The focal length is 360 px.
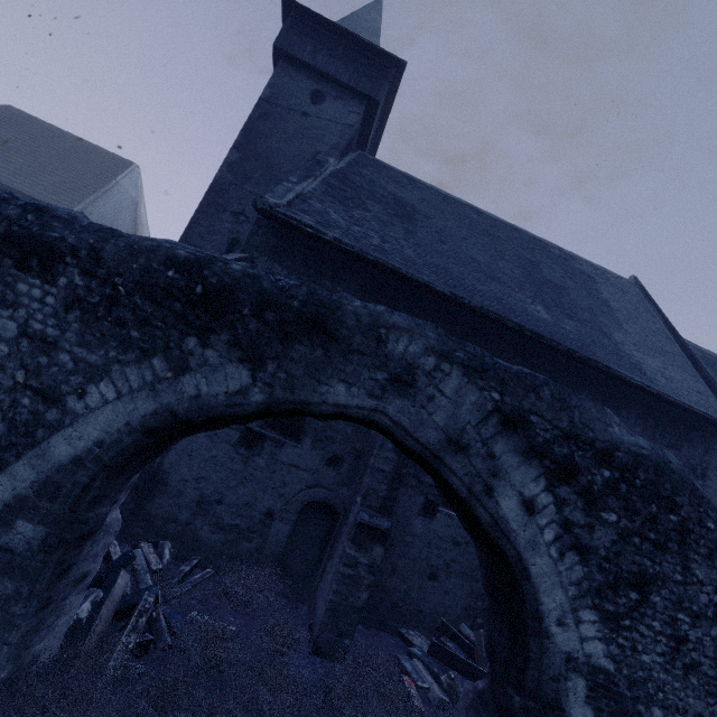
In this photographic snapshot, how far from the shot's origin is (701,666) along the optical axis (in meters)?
3.52

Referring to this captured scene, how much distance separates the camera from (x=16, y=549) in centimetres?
317

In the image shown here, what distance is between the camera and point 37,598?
316 cm

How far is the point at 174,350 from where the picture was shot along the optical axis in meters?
3.58

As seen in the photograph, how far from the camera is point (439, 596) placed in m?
7.63

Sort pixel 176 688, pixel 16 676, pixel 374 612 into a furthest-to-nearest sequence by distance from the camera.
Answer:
pixel 374 612 > pixel 176 688 > pixel 16 676

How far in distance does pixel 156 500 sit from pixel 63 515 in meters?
4.16

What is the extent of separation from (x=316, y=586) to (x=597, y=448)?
585 centimetres

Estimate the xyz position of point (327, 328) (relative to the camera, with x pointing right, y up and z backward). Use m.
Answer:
(-0.32, 0.31, -3.71)

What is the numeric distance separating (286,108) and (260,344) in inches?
440

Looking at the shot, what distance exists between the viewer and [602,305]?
1183 cm

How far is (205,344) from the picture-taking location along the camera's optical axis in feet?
11.8

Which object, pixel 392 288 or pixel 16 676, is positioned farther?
pixel 392 288

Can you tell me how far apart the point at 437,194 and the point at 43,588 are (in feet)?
47.0

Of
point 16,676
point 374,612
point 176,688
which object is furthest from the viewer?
point 374,612

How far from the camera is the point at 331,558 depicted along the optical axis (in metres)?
6.85

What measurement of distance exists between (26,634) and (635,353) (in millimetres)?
13193

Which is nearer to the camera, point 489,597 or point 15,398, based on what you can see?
point 15,398

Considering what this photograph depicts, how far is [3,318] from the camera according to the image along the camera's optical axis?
3514mm

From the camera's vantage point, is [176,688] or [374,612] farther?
[374,612]

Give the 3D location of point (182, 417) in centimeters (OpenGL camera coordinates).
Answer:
(-172, -57, -350)

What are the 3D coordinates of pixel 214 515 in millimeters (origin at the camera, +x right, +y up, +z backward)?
(-2858, -3125, -7117)

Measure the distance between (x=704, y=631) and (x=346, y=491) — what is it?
18.0ft
